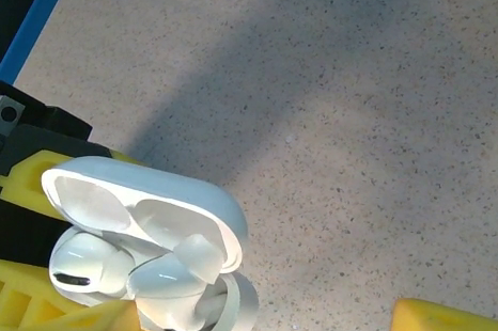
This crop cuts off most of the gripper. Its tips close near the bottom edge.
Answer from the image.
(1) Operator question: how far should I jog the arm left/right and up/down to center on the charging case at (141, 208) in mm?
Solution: 30 to the left / 17 up
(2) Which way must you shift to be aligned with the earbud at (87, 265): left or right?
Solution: left
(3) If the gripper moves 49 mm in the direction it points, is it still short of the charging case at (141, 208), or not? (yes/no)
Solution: no
